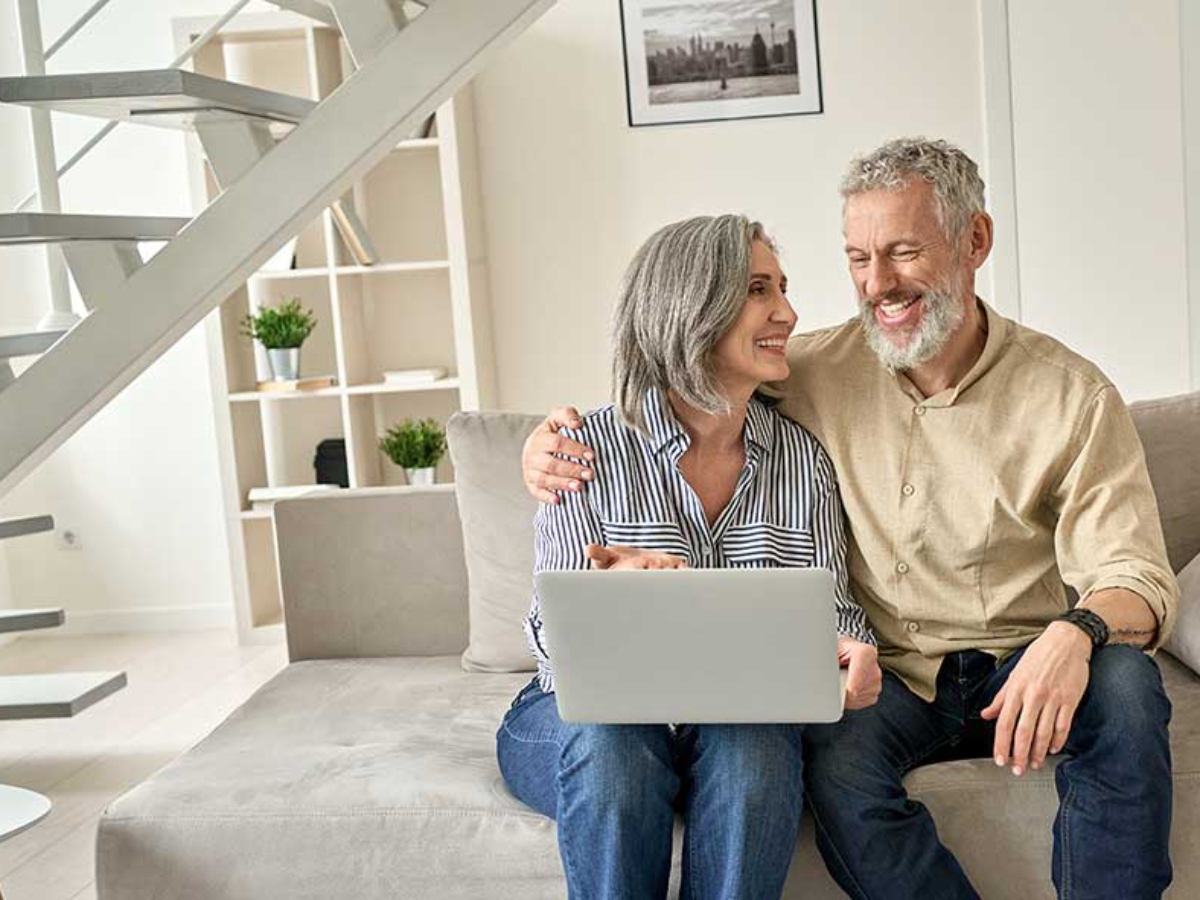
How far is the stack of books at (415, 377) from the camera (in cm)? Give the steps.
Edge pixels: (382, 379), (447, 375)
Physical span ≈ 19.1 cm
Apparent span = √((447 − 382)² + (379 − 375)²) = 65 px
Focal length ≈ 1740 px
Distance from the camera = focal length × physical span / apparent span = 1740 × 19.1 / 65 = 511.3 cm
